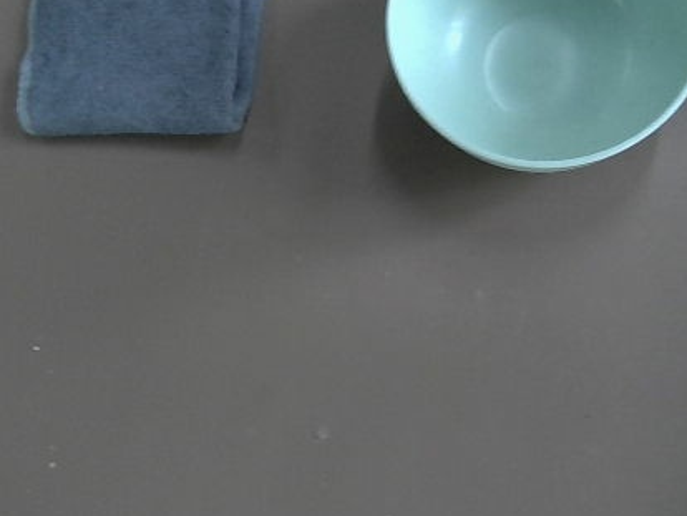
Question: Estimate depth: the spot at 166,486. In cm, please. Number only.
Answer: 38.0

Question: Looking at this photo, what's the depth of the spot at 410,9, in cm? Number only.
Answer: 34.2

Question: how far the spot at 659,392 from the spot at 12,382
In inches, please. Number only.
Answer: 12.6

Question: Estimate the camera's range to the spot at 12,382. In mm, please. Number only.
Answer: 407

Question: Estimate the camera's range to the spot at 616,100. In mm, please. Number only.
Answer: 347

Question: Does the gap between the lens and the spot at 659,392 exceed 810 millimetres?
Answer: No.

